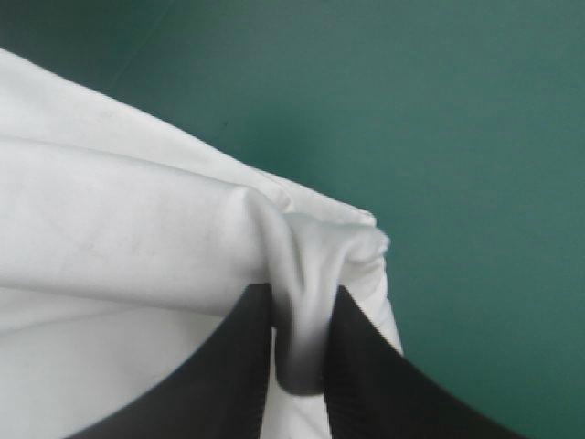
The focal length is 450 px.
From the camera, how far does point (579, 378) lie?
203 mm

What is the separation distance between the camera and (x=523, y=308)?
197 millimetres

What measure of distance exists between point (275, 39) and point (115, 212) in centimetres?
8.9

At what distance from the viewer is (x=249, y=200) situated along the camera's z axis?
14.4 centimetres

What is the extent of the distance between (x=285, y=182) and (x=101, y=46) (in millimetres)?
88

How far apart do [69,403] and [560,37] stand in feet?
0.786

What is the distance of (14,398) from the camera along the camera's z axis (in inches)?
6.76

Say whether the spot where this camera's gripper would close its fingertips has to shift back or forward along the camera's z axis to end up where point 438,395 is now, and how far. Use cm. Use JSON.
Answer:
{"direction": "back", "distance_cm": 5.1}

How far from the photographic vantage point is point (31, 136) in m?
0.155

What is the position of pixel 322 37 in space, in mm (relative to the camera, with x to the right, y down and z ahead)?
(12, -63, 178)

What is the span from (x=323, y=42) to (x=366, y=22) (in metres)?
0.018

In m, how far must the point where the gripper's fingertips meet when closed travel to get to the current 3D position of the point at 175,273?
0.046

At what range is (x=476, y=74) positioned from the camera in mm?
183

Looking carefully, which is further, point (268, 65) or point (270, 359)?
point (268, 65)

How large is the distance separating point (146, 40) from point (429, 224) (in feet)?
0.444

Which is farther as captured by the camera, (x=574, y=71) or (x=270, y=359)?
(x=574, y=71)

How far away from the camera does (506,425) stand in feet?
0.670

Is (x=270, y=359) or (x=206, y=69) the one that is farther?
(x=206, y=69)

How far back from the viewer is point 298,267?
11.9 centimetres

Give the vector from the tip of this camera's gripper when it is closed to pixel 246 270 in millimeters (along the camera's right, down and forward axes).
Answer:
(-16, -9, 20)

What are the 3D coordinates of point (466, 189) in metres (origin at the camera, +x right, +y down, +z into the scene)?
(0.073, -0.004, 0.189)

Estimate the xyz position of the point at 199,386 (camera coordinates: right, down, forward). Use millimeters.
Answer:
(-15, 30, 73)

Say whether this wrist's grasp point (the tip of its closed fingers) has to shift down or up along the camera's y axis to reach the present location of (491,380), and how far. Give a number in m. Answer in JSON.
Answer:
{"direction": "down", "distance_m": 0.048}

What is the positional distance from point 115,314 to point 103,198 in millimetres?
52

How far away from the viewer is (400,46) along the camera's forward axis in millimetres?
180
